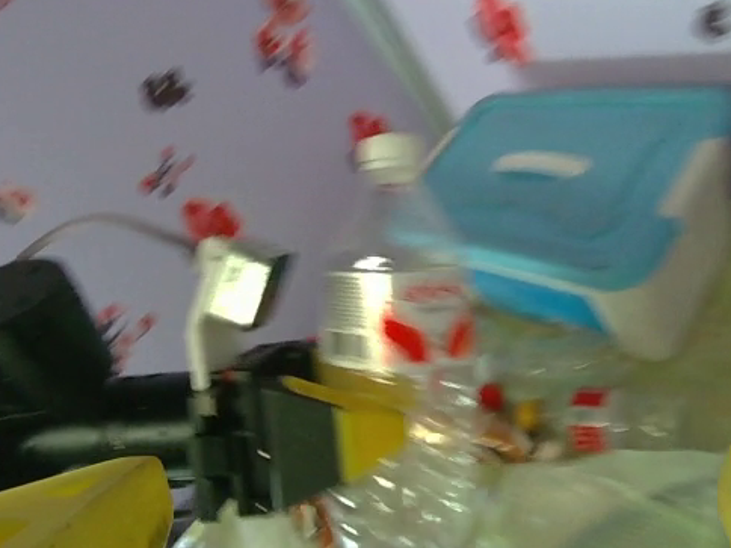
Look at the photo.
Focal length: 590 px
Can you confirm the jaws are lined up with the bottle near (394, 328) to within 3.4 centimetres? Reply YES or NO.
NO
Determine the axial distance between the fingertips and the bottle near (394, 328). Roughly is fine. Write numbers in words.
Seventeen centimetres
